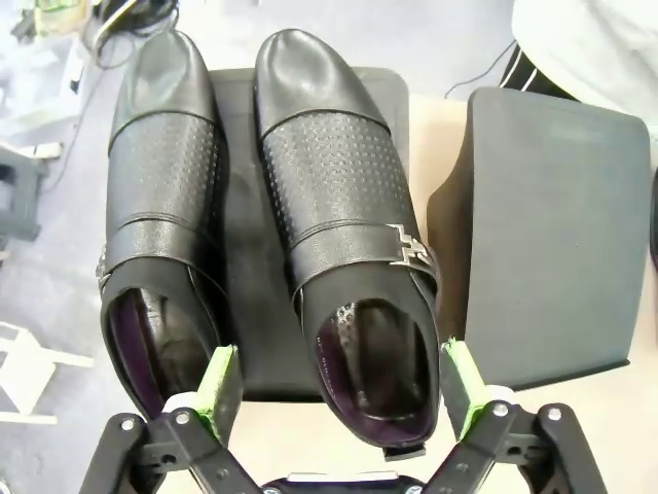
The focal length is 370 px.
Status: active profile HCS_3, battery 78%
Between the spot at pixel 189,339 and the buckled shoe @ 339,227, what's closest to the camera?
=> the buckled shoe @ 339,227
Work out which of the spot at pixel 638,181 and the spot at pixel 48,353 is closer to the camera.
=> the spot at pixel 638,181
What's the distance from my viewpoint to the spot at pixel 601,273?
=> roughly 27.4 cm
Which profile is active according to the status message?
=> The active profile is HCS_3.
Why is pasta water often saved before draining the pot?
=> Its starch helps thicken a sauce and makes it cling to the pasta.
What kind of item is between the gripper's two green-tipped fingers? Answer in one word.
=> Shoe
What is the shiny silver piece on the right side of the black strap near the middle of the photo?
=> It is a metal buckle.
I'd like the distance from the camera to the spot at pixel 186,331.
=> roughly 23.9 cm
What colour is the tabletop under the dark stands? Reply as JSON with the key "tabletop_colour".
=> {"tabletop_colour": "tan"}
